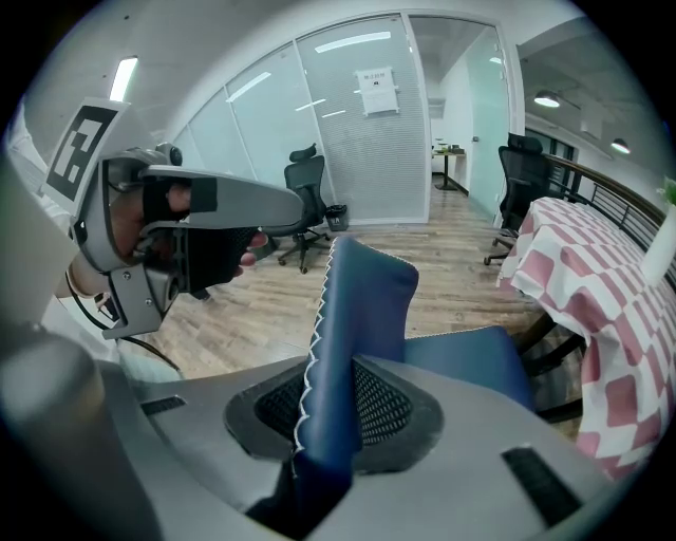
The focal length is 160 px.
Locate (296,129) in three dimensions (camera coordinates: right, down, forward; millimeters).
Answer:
(-468, -1635, 1404)

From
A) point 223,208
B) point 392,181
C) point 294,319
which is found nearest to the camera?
point 223,208

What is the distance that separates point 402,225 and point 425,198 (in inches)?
16.18

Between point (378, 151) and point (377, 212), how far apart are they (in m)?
0.708

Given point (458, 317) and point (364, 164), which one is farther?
point (364, 164)

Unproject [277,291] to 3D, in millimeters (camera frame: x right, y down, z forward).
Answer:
(-563, 154, 1429)

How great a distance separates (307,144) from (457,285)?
2037 millimetres

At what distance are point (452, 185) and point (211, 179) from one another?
4064mm

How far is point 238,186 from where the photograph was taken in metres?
0.077

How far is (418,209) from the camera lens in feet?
5.526

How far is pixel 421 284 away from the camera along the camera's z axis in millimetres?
1102

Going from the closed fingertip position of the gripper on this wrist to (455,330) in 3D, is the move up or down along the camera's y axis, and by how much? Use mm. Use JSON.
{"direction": "down", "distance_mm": 274}

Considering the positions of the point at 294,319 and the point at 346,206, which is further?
the point at 346,206

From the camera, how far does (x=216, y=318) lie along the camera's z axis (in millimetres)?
1320

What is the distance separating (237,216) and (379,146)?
1863 millimetres

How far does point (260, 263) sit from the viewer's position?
6.247 ft

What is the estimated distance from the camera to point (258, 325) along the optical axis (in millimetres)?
1163

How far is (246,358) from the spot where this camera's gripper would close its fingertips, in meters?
1.192

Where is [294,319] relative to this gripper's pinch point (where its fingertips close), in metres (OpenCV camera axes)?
(-0.317, 0.282, 1.035)

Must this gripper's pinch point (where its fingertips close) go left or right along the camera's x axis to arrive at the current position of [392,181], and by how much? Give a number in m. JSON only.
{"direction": "right", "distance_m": 0.608}

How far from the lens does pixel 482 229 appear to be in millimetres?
1434

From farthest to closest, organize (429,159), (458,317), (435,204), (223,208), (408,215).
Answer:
1. (435,204)
2. (408,215)
3. (429,159)
4. (458,317)
5. (223,208)

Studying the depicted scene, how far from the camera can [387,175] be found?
5.072 feet

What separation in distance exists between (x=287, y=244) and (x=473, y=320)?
210.7 centimetres

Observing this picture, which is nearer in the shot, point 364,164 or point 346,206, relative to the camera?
point 364,164

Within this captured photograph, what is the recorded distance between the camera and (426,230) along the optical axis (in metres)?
1.632

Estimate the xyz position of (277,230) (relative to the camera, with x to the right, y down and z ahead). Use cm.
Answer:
(-56.9, -41.0, 142.0)
